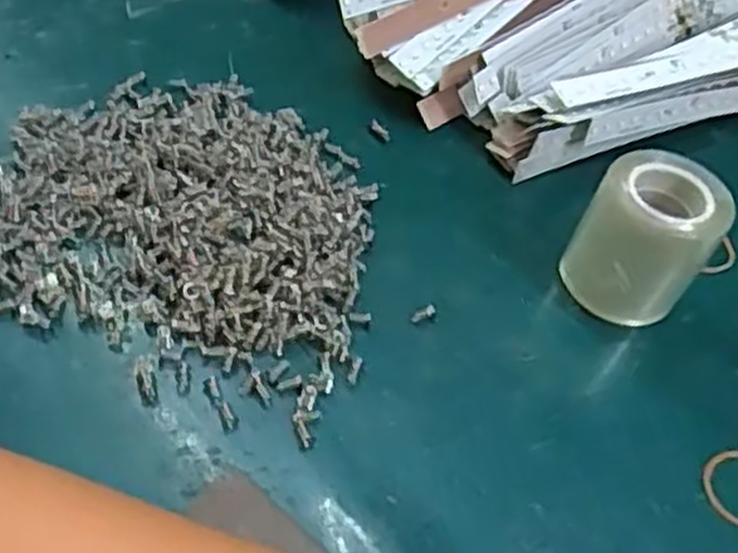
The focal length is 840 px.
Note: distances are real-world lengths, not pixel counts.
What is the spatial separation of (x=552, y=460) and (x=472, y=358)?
0.054 meters

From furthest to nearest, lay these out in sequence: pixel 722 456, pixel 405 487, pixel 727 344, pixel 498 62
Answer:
pixel 498 62 > pixel 727 344 > pixel 722 456 > pixel 405 487

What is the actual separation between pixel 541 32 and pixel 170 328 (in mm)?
276

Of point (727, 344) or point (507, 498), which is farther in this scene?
point (727, 344)

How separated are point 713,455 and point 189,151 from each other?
272 mm

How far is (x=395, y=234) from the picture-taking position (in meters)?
0.428

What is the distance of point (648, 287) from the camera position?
0.393 meters

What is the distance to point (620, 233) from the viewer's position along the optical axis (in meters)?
0.385

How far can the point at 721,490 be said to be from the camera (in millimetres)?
372

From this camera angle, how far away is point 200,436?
13.59 inches

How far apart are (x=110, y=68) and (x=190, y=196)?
12.6 cm

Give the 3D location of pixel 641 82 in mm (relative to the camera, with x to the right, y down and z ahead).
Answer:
(143, -104, 465)

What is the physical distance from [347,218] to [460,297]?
6.5cm

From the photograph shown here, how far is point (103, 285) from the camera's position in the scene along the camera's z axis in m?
0.374

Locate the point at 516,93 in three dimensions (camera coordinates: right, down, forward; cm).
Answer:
(8.0, -10.2, 47.6)

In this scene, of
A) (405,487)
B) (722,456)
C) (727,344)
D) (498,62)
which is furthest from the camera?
(498,62)

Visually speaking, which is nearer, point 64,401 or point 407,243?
point 64,401

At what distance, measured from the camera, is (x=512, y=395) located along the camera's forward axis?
0.385 m

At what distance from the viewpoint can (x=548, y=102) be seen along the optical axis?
17.95 inches

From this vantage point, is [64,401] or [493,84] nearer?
[64,401]

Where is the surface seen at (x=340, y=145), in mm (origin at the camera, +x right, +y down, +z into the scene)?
(-16, -71, 452)

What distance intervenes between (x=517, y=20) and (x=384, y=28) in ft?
0.292

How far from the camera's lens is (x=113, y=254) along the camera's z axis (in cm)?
38.4
